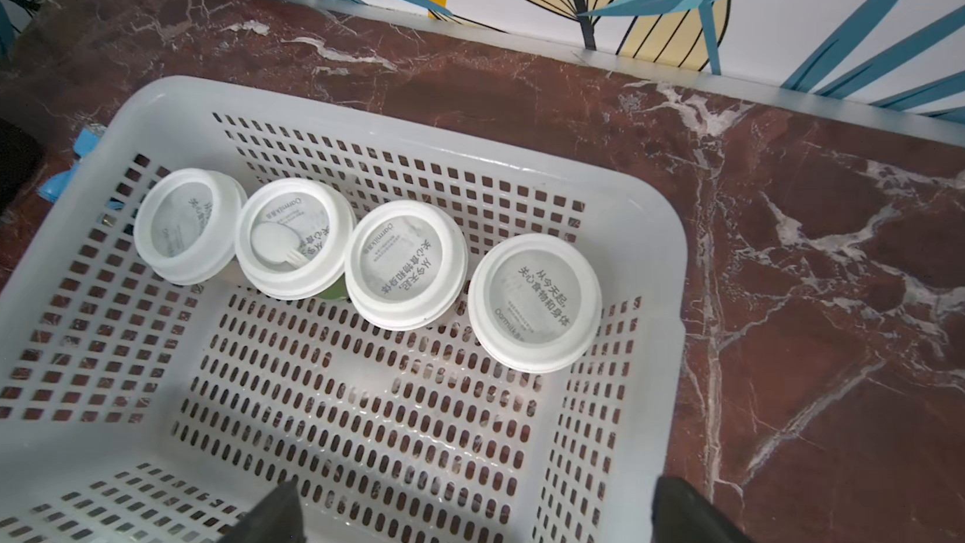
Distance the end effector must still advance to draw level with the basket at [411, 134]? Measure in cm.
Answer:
16.3 cm
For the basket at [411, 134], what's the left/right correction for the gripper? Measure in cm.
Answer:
3.8 cm to the left
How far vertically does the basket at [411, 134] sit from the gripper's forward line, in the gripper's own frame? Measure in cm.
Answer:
5.4 cm up
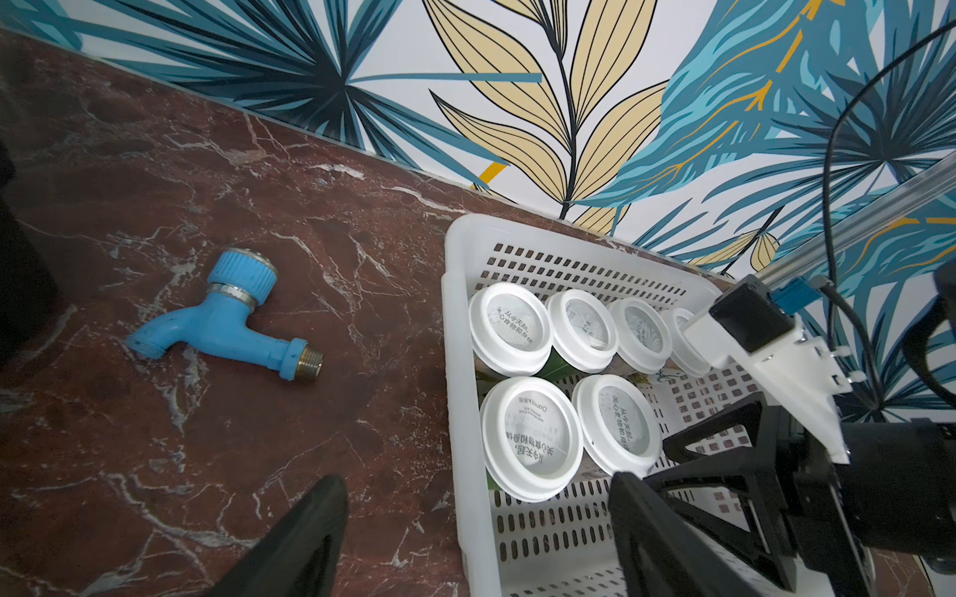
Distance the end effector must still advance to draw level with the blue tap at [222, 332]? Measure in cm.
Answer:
12.5 cm
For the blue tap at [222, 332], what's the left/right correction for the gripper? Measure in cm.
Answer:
16.8 cm to the left
